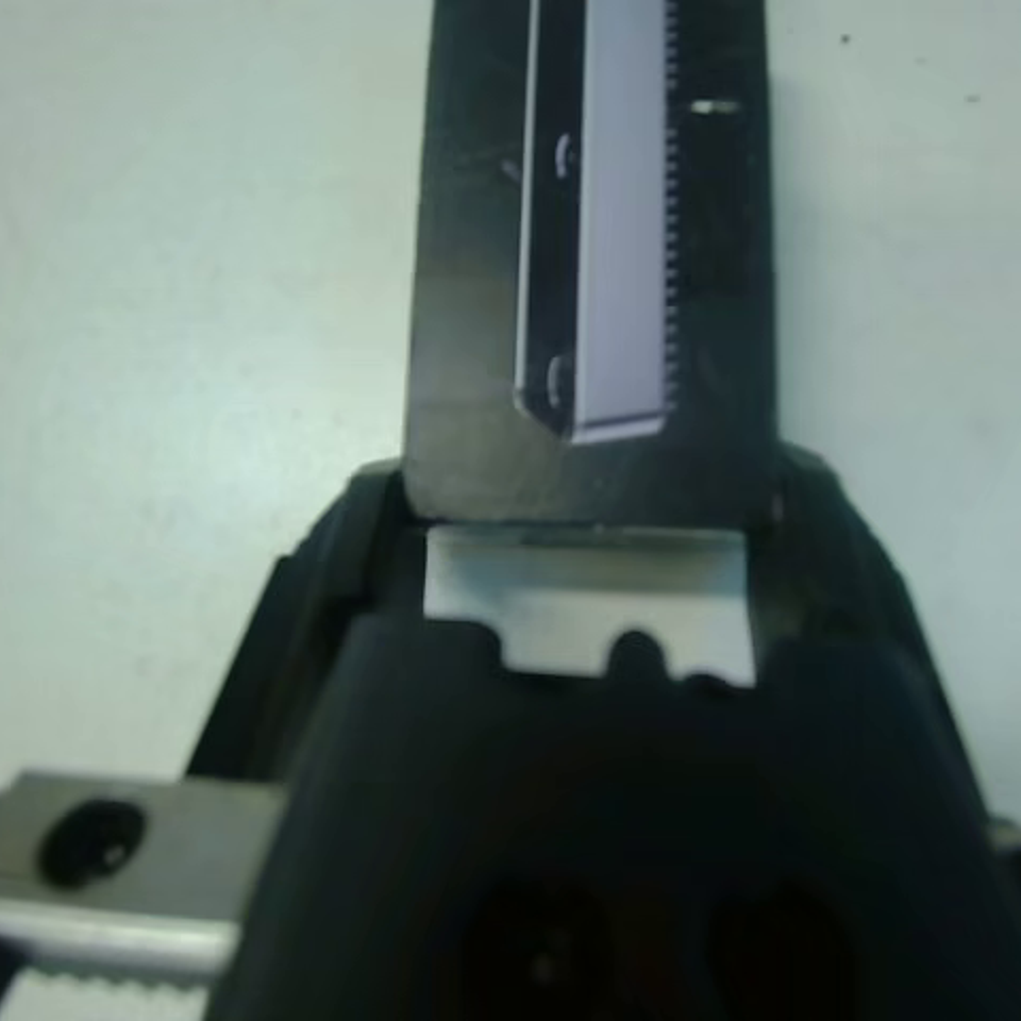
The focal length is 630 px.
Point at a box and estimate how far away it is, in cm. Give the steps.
Pixel: (630, 426)
Edge pixels: (417, 263), (771, 263)
Size in pixels = 771 − 417 = 354 px
Actual size ≈ 5.4 cm
Distance = focal length × actual size ÷ size in pixels = 630 × 5.4 ÷ 354 = 9.6 cm
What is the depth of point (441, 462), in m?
0.092
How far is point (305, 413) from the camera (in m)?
0.145
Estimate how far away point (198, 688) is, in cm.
13.7
